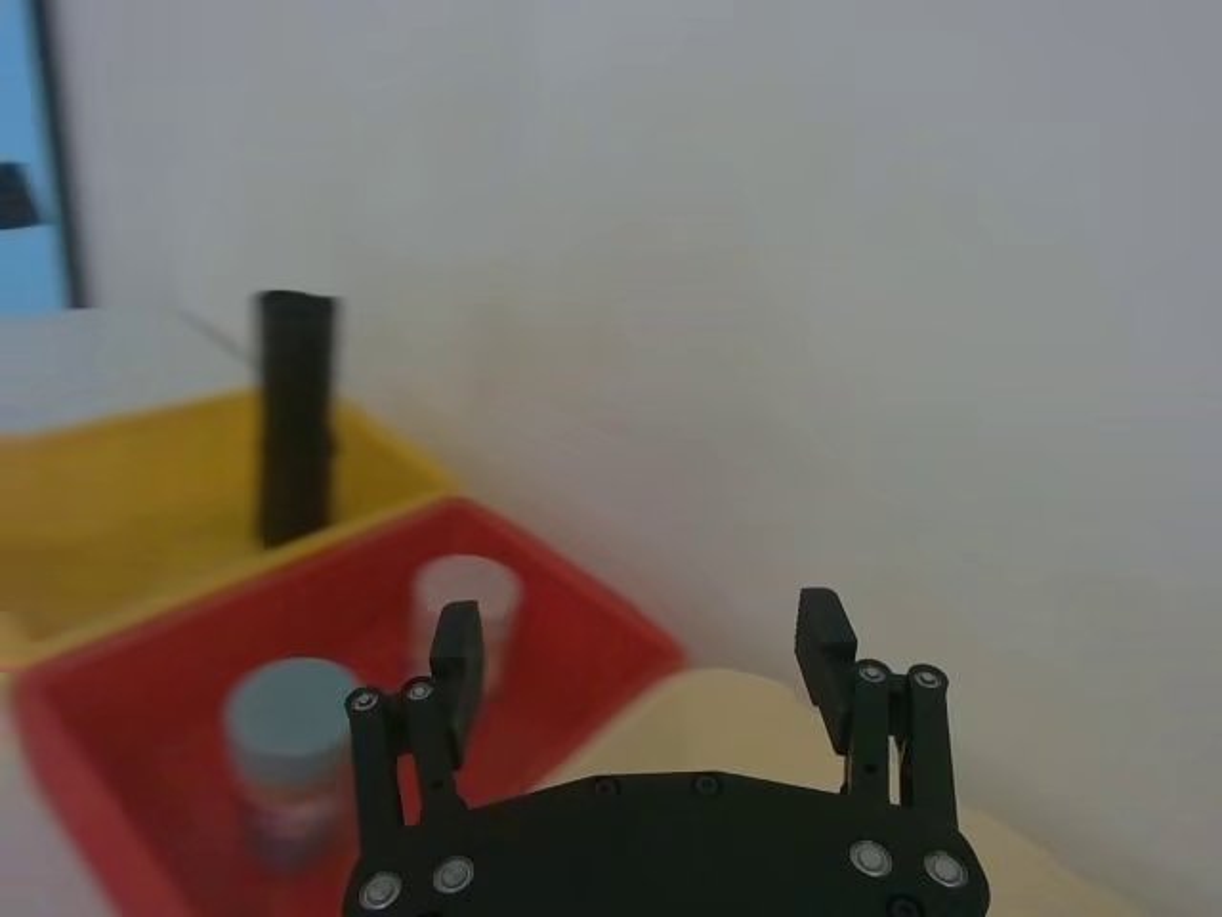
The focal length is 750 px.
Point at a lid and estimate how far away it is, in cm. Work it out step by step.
Position in the image: (287, 721)
Edge pixels: (277, 786), (296, 658)
Span in the image = sqrt((296 - 277)^2 + (786 - 658)^2) = 129 px
True span: about 4.9 cm
Depth = focal length * true span / span in the image = 750 * 4.9 / 129 = 28.5 cm
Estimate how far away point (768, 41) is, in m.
0.336
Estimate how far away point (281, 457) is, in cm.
43.9
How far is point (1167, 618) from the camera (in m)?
0.305
